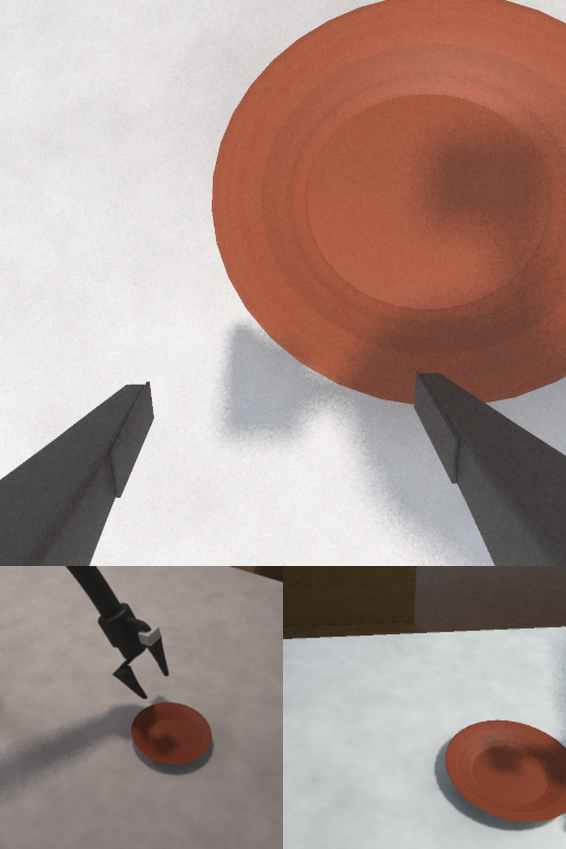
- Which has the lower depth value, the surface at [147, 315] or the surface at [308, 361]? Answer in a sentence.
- It's the surface at [308, 361].
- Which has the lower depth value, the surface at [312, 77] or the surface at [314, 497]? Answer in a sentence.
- It's the surface at [314, 497].
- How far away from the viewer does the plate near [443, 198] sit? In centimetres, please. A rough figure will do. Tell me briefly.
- Looks like 20cm.
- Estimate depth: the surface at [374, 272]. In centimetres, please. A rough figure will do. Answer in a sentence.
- The camera is 20cm from the surface at [374, 272].
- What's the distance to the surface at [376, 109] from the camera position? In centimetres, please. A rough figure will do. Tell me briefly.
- Maybe 22cm.
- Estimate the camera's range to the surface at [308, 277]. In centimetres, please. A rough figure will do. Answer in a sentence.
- I'd estimate 20cm.
